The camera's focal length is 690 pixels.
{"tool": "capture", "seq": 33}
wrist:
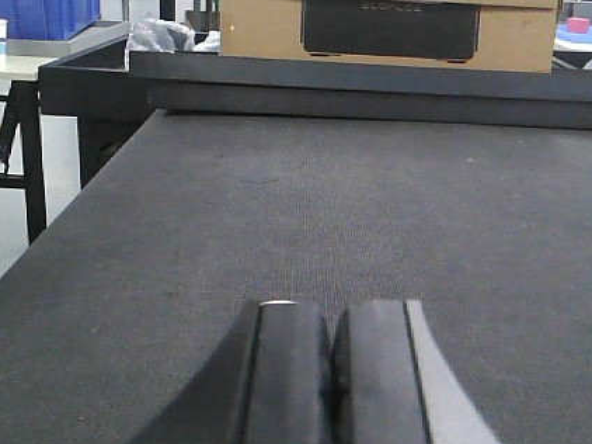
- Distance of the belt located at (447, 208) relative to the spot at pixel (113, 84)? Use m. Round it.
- 0.78 metres.
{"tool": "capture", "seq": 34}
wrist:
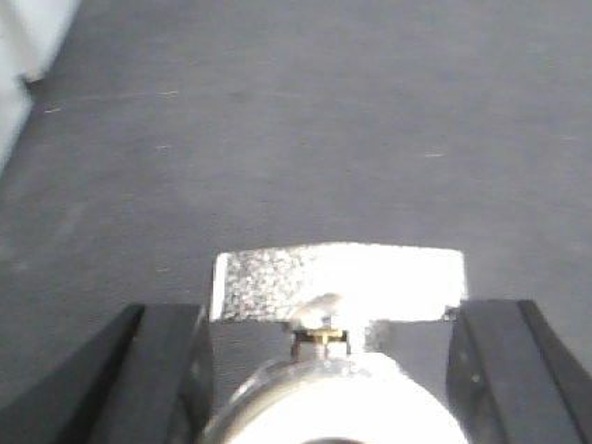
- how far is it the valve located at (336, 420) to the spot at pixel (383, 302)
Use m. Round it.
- 0.03 metres.
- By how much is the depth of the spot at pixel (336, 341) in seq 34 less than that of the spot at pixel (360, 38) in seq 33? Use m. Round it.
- 0.79 metres.
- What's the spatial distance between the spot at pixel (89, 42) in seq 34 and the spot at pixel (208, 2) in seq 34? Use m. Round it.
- 0.09 metres.
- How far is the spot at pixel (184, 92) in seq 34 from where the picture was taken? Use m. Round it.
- 0.45 metres.
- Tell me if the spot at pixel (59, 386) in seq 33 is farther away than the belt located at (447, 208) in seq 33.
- No.
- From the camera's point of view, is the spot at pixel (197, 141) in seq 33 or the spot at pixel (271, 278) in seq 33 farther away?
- The spot at pixel (197, 141) in seq 33.
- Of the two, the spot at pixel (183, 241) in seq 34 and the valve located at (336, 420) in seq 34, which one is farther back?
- The spot at pixel (183, 241) in seq 34.
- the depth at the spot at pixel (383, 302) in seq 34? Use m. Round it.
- 0.12 metres.
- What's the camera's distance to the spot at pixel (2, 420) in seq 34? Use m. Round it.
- 0.08 metres.
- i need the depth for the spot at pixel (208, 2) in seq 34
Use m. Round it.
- 0.50 metres.
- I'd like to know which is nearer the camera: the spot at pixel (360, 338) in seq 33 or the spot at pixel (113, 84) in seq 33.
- The spot at pixel (360, 338) in seq 33.
